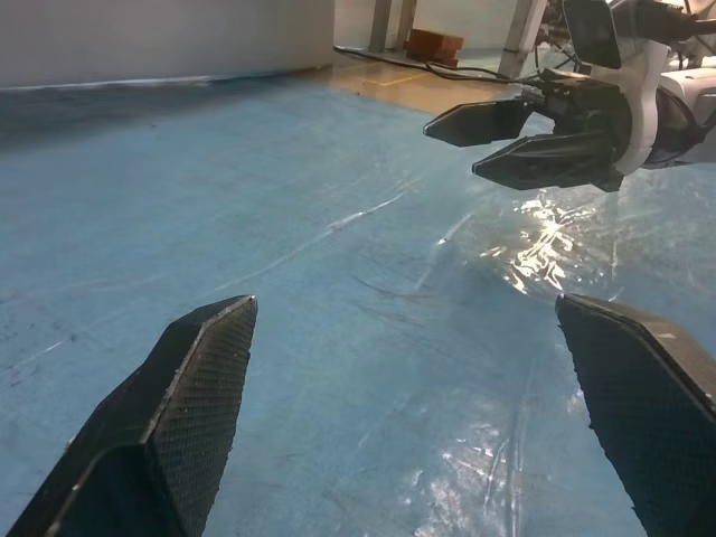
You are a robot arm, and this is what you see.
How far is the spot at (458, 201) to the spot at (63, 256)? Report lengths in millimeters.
Roughly 285 mm in a straight line.
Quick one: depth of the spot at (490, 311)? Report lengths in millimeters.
The camera is 241 mm from the spot at (490, 311).
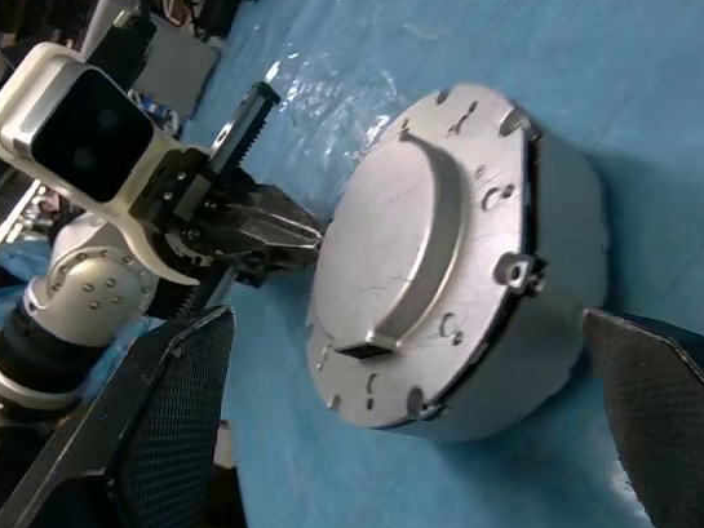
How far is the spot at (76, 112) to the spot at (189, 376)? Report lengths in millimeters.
Roughly 150 mm in a straight line.
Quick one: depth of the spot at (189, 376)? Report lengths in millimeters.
The camera is 76 mm from the spot at (189, 376).
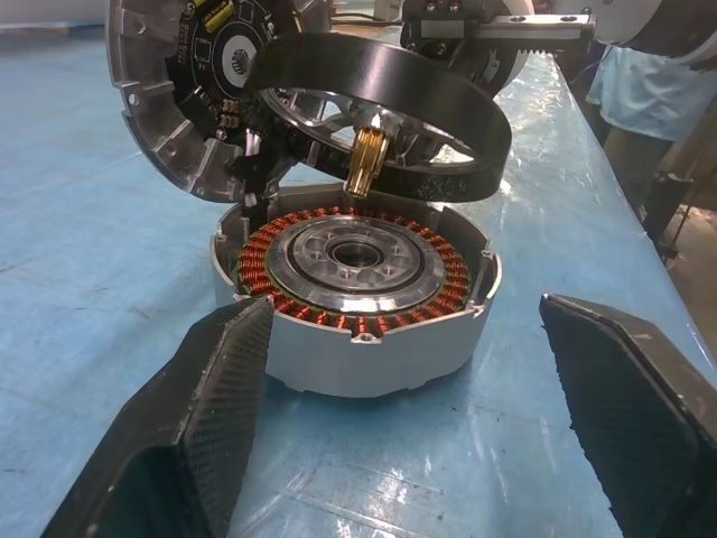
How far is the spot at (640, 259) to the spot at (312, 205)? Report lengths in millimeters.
Roughly 188 mm in a straight line.
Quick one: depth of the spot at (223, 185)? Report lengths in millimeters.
The camera is 152 mm from the spot at (223, 185).
